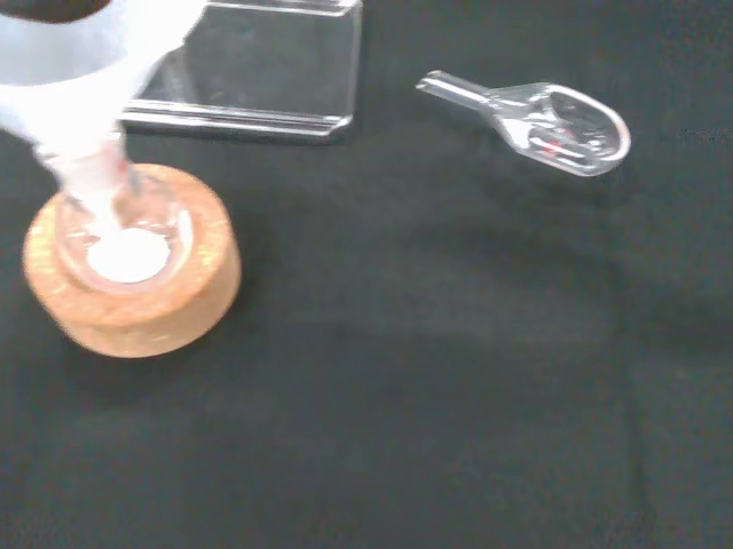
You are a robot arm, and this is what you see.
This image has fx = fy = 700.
[request] How much is the distance from the surface at 223,23 to the surface at 538,455? Round it. Write numbers in words.
[reply] eleven inches
[request] What distance is the surface at 2,225 from the camera at? Round it. Write numbers in words.
[reply] twelve inches
[request] Where along the depth axis is the surface at 223,23, counting from the camera? Round it. Write numbers in words.
[reply] fifteen inches
[request] I want to know how far the surface at 507,118 is from the camera. Round it. Write numbers in words.
[reply] fourteen inches
[request] Roughly how far is the surface at 423,375 from the surface at 237,285 in the actual scene? Round it. Write numbers in words.
[reply] three inches
[request] How far is it from the surface at 507,118 over to the surface at 2,225? Round it. Write numbers in words.
[reply] ten inches
